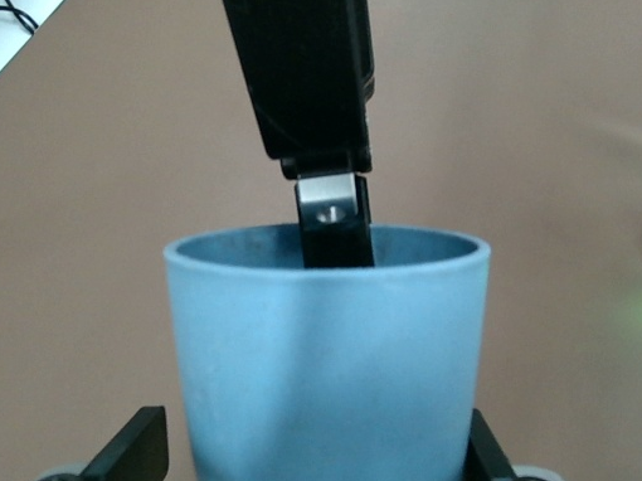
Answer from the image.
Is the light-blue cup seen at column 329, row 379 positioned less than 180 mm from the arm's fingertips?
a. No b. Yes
b
